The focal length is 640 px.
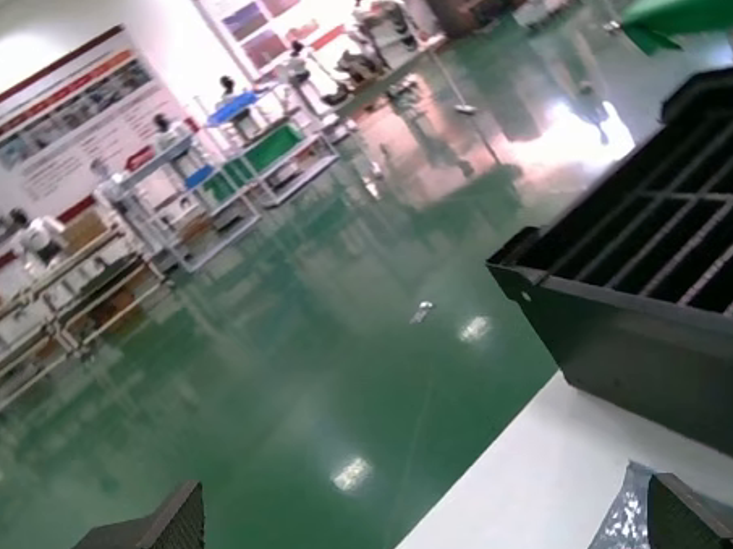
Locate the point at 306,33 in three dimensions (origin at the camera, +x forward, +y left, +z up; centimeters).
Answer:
(716.7, 68.7, 276.9)

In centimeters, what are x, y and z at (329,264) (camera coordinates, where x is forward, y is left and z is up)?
(417.8, 23.8, 6.7)

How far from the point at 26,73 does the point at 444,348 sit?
19.066 ft

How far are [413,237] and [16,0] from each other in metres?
5.193

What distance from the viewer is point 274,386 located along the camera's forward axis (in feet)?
10.410

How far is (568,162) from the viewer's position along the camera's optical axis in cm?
319.8

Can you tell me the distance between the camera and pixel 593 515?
50.3 centimetres

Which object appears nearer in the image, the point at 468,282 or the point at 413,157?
the point at 468,282

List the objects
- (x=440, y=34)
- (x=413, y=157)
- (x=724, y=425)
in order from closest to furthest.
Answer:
(x=724, y=425) < (x=413, y=157) < (x=440, y=34)

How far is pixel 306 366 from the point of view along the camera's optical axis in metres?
3.134

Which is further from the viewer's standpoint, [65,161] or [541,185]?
[65,161]

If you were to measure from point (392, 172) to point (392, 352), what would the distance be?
2.619 metres

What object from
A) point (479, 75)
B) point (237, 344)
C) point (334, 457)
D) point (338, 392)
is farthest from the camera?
point (479, 75)

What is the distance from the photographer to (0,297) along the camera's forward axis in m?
6.150

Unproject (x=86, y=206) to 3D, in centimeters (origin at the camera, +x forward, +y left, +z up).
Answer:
(666.4, 288.0, 70.7)

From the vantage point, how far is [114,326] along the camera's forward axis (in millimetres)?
6282

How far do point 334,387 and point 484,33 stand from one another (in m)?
5.893

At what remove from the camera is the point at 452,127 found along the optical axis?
5.176 metres

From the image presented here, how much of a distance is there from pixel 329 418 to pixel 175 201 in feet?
14.580

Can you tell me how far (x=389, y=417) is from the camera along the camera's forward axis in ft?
7.776

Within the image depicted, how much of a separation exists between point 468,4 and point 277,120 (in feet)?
8.625

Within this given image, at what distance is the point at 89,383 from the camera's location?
16.800 ft

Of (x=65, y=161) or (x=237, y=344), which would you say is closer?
(x=237, y=344)
